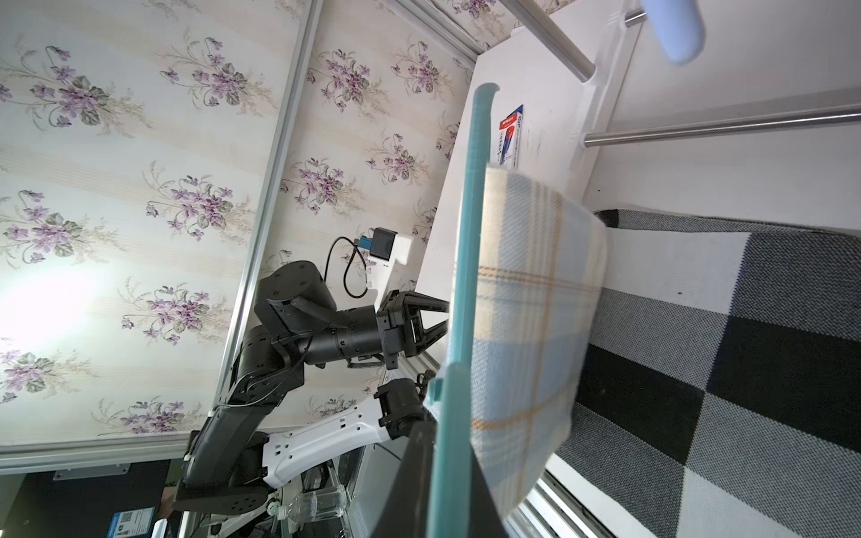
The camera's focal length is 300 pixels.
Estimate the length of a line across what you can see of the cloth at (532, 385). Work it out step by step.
Physical size ≈ 23.7 cm
Edge pixels: (525, 497), (547, 187)
Size in the image = √((547 - 525)² + (497 - 187)²) = 311 px
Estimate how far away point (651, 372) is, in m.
0.333
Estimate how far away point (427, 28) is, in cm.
73.7
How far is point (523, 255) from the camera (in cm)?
19.4
